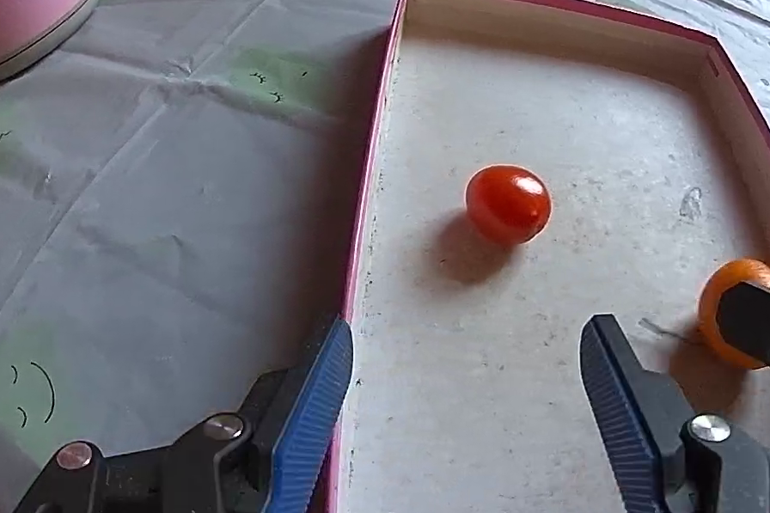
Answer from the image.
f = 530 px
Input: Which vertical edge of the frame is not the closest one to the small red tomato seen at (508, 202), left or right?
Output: left
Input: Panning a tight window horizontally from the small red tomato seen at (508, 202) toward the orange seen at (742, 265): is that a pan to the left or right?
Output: right
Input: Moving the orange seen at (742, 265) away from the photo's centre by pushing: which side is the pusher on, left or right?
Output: left
